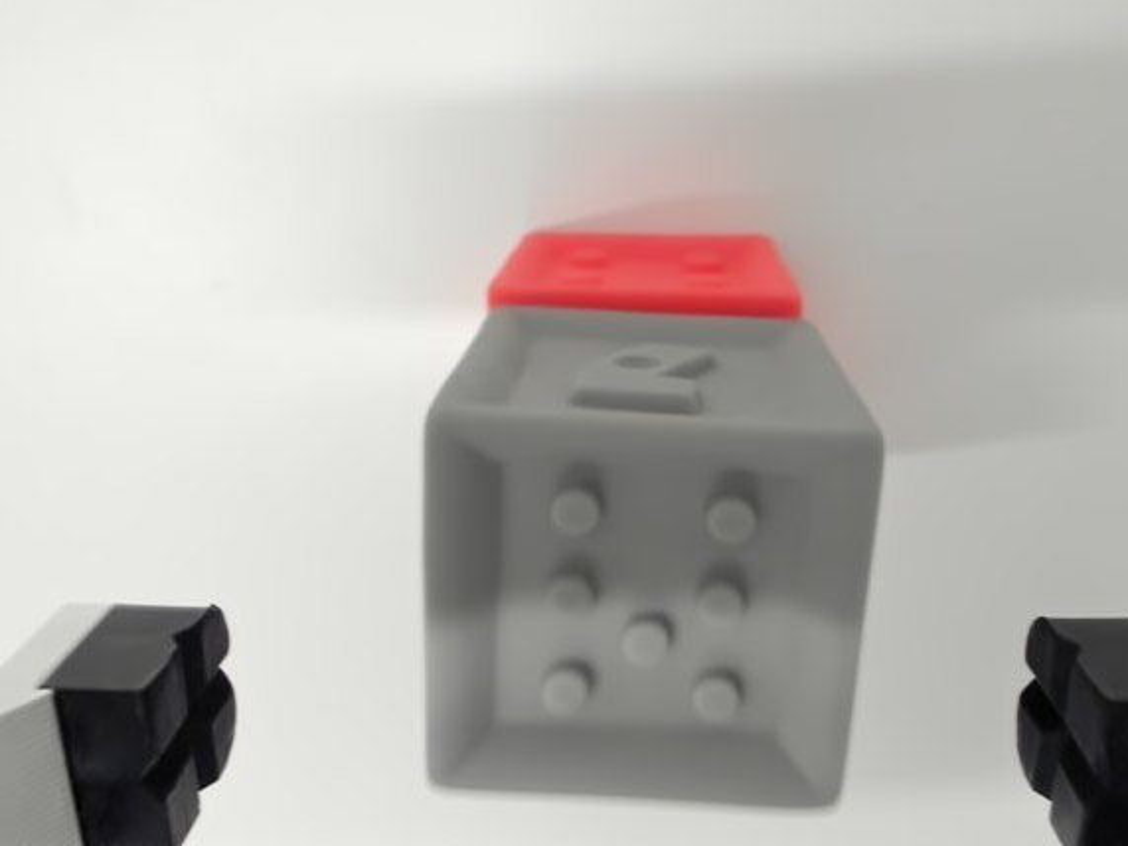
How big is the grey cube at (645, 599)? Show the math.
Actual size ≈ 7.4 cm
Endpoints: (634, 795), (662, 315)
Apparent size = √((662 - 634)² + (795 - 315)²) = 481 px
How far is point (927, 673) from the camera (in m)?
0.251
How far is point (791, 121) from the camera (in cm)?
21.3
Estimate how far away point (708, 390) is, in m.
0.140
